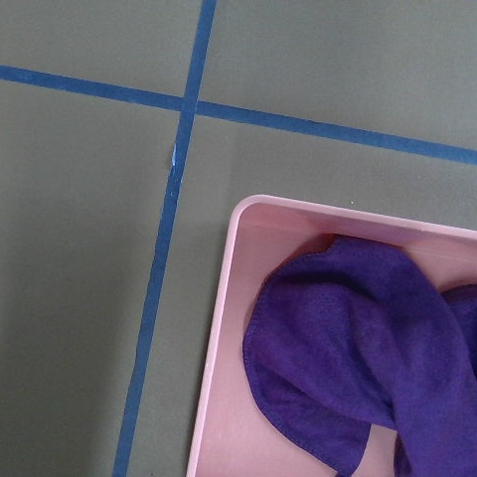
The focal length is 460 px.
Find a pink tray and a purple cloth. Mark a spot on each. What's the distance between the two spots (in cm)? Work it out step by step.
Pink tray: pixel (271, 229), depth ≈ 33.2 cm
Purple cloth: pixel (355, 345), depth ≈ 30.9 cm
Gap across the image ≈ 9.4 cm
Depth gap = 33.2 - 30.9 = 2.3 cm
Distance = sqrt(gap across the image^2 + depth gap^2) = sqrt(9.4^2 + 2.3^2) = 9.7 cm
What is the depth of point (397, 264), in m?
0.32
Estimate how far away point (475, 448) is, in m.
0.31
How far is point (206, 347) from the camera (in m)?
0.34
